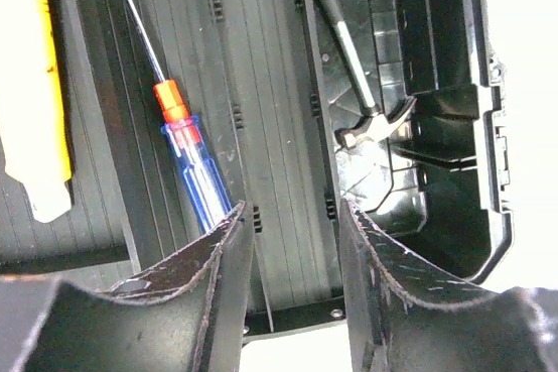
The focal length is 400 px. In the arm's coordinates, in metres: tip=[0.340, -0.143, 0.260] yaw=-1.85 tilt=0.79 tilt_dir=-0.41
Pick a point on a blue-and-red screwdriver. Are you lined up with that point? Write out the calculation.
Blue-and-red screwdriver: at (201, 178)
Going straight down, the gripper lands at: (275, 173)
Offset right in the picture: about -0.047 m
Offset up in the picture: about -0.001 m
Picture right, in the arm's axes = (cos(yaw), sin(yaw)) = (cos(-1.85), sin(-1.85)) = (-0.276, -0.961)
Picture up, in the arm's axes = (-sin(yaw), cos(yaw)) = (0.961, -0.276)
Move = offset right * picture right + offset up * picture up = -0.047 * (-0.276, -0.961) + (-0.001) * (0.961, -0.276) = (0.012, 0.045) m
Goal = tip + move = (0.340, -0.143) + (0.012, 0.045) = (0.352, -0.098) m
Distance to move = sqrt(0.012^2 + 0.045^2) = 0.047 m
Lined up (within 0.02 m)? 0.047 >= 0.02, so no
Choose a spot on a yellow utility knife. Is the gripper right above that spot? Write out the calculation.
Yellow utility knife: at (11, 16)
Going straight down, the gripper lands at: (275, 173)
Offset right in the picture: about -0.120 m
Offset up in the picture: about 0.080 m
Picture right, in the arm's axes = (cos(yaw), sin(yaw)) = (cos(-1.85), sin(-1.85)) = (-0.276, -0.961)
Picture up, in the arm's axes = (-sin(yaw), cos(yaw)) = (0.961, -0.276)
Move = offset right * picture right + offset up * picture up = -0.120 * (-0.276, -0.961) + 0.080 * (0.961, -0.276) = (0.110, 0.093) m
Goal = tip + move = (0.340, -0.143) + (0.110, 0.093) = (0.450, -0.050) m
Distance to move = sqrt(0.110^2 + 0.093^2) = 0.144 m
Lined up (within 0.02 m)? 0.144 >= 0.02, so no
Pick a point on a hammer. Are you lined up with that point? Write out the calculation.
Hammer: at (374, 127)
Going straight down, the gripper lands at: (275, 173)
Offset right in the picture: about 0.103 m
Offset up in the picture: about 0.029 m
Picture right, in the arm's axes = (cos(yaw), sin(yaw)) = (cos(-1.85), sin(-1.85)) = (-0.276, -0.961)
Picture up, in the arm's axes = (-sin(yaw), cos(yaw)) = (0.961, -0.276)
Move = offset right * picture right + offset up * picture up = 0.103 * (-0.276, -0.961) + 0.029 * (0.961, -0.276) = (-0.001, -0.107) m
Goal = tip + move = (0.340, -0.143) + (-0.001, -0.107) = (0.339, -0.250) m
Distance to move = sqrt((-0.001)^2 + (-0.107)^2) = 0.107 m
Lined up (within 0.02 m)? 0.107 >= 0.02, so no
